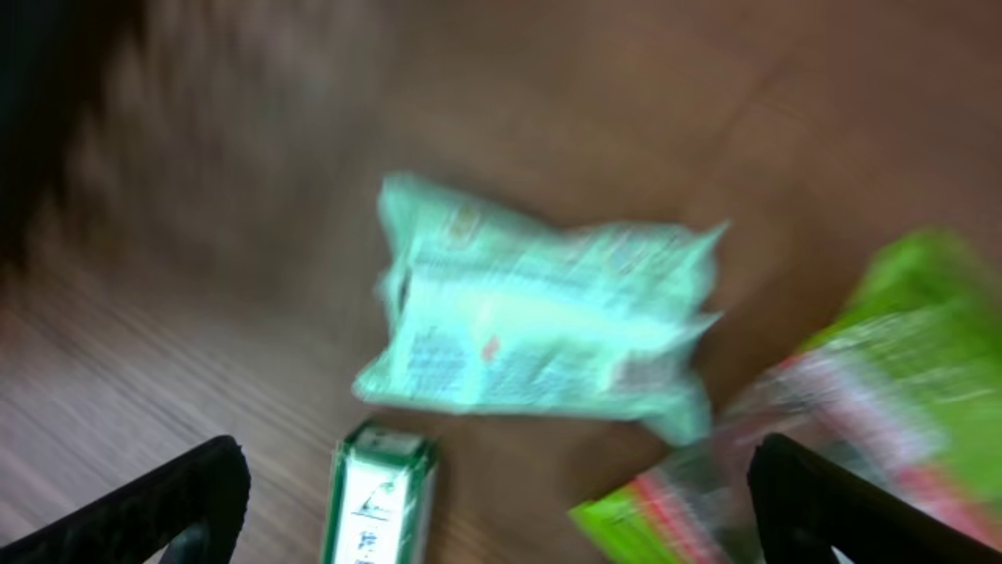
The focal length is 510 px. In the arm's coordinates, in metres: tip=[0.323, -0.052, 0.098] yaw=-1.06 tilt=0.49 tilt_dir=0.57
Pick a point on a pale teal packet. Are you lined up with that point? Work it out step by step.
Pale teal packet: pixel (548, 321)
Spot straight below the gripper: (507, 386)
Offset right in the picture ≈ 0.015 m
Offset up in the picture ≈ 0.024 m
Picture right, in the arm's axes = (cos(yaw), sin(yaw)) = (cos(-1.06), sin(-1.06)) = (0.489, -0.872)
Picture up, in the arm's axes = (-sin(yaw), cos(yaw)) = (0.872, 0.489)
Move = offset right × picture right + offset up × picture up = 0.015 × (0.489, -0.872) + 0.024 × (0.872, 0.489) = (0.028, -0.001) m
New position = tip + move = (0.323, -0.052) + (0.028, -0.001) = (0.351, -0.053) m
Distance to move = √(0.028² + (-0.001)²) = 0.028 m
Lined up (within 0.02 m)? 0.028 ≥ 0.02, so no
